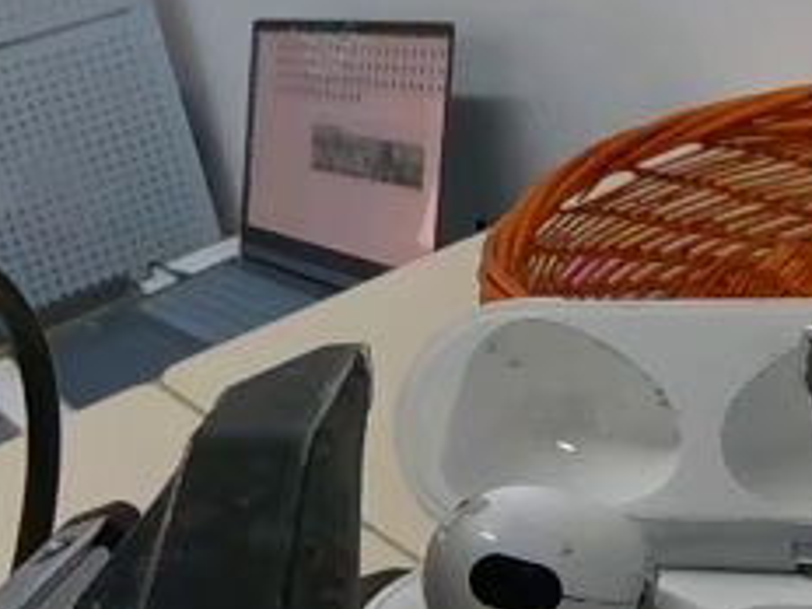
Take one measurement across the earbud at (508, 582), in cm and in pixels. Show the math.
Actual span ~ 1.9 cm
Endpoints: (425, 582), (652, 582)
Span in pixels = 652 - 425 = 227 px
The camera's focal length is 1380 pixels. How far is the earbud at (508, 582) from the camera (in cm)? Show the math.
Distance = focal length * actual span / span in pixels = 1380 * 1.9 / 227 = 11.6 cm
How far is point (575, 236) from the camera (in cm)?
60.6
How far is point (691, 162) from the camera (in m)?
0.64
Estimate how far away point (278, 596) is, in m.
0.07
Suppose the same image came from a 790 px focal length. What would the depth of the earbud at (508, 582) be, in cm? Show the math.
Distance = focal length * actual span / span in pixels = 790 * 1.9 / 227 = 6.6 cm
